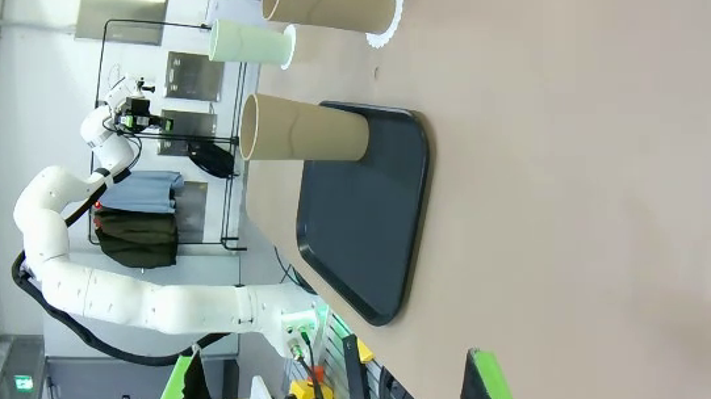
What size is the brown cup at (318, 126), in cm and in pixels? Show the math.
Actual size ≈ 16.7 cm
Edges: (241, 126), (367, 126)
Size in pixels = 367 − 241 = 126 px
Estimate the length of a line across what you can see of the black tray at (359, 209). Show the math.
Actual size ≈ 26.3 cm
Edges: (346, 299), (375, 107)
Size in pixels = √((375 − 346)² + (299 − 107)²) = 194 px
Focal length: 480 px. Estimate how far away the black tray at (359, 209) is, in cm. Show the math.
Distance from the camera = focal length × actual size / size in pixels = 480 × 26.3 / 194 = 65.1 cm
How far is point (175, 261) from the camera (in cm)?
417.5
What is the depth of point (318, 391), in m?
1.024
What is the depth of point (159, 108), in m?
4.021
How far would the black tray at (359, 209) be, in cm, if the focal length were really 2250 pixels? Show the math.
Distance from the camera = focal length × actual size / size in pixels = 2250 × 26.3 / 194 = 305.0 cm
